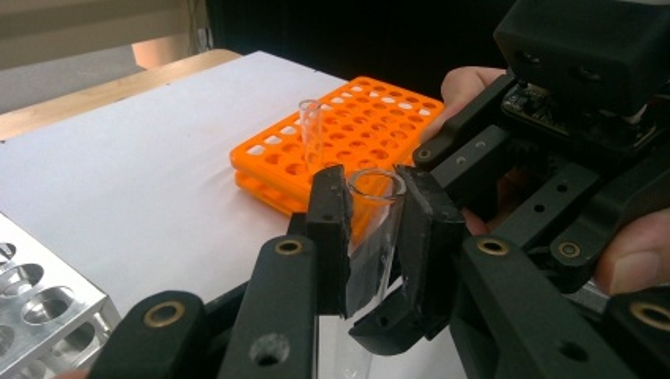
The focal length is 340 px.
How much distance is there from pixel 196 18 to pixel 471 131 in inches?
73.64

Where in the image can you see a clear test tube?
[372,229]

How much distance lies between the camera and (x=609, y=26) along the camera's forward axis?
0.09 m

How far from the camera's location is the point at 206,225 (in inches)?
11.61

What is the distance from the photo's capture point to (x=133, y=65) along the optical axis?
2.10 metres

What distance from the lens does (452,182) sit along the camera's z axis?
0.12 meters

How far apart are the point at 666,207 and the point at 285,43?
4.731 ft

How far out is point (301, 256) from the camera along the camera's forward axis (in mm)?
70

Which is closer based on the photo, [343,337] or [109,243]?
[343,337]

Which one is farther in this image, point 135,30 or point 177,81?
point 135,30

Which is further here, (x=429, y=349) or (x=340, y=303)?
(x=429, y=349)

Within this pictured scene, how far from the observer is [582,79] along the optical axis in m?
0.10

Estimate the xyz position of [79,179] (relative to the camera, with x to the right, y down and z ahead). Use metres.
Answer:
(-0.241, -0.010, 0.321)

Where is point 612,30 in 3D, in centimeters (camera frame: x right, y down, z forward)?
(6.9, -3.9, 8.4)

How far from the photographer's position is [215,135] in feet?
1.32

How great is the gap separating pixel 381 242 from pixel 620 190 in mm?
72

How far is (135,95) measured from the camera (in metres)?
0.49

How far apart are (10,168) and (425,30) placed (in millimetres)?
1004
